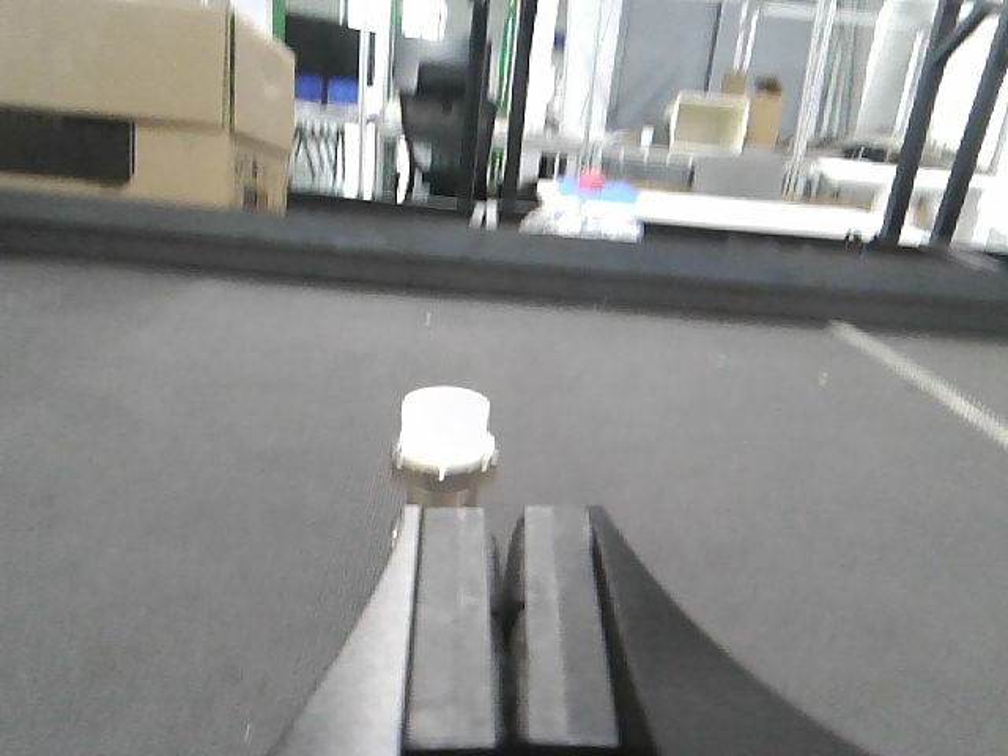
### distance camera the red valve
Red valve not found.

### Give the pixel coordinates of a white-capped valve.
(443, 440)

